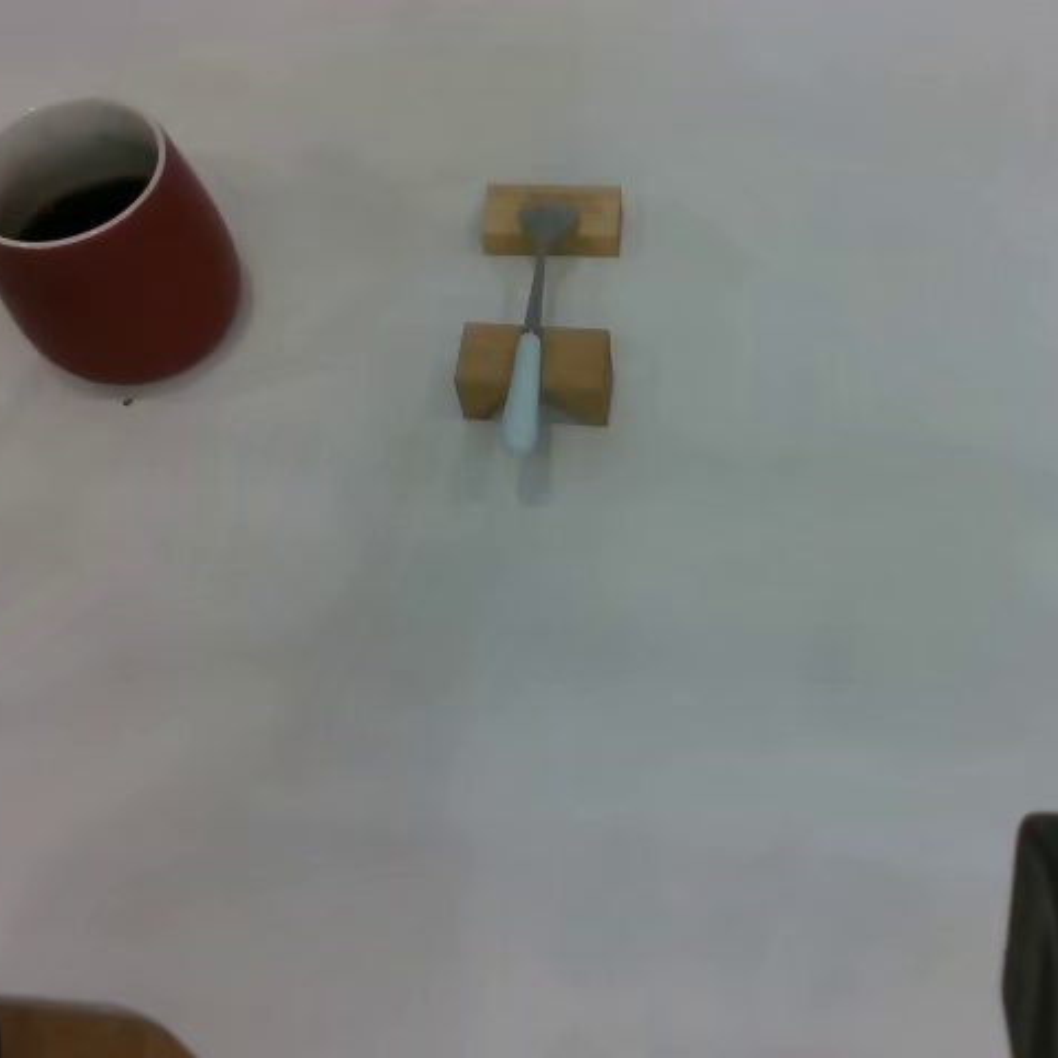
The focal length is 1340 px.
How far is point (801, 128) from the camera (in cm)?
63.6
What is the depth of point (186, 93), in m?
0.649
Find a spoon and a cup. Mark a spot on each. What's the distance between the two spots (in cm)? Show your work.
Spoon: at (527, 364), depth ≈ 53.3 cm
Cup: at (104, 243), depth ≈ 50.3 cm
Offset in the image plane ≈ 15.9 cm
Depth offset = 53.3 - 50.3 = 3.0 cm
Distance = √(offset in the image plane² + depth offset²) = √(15.9² + 3.0²) = 16.2 cm
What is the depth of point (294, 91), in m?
0.649
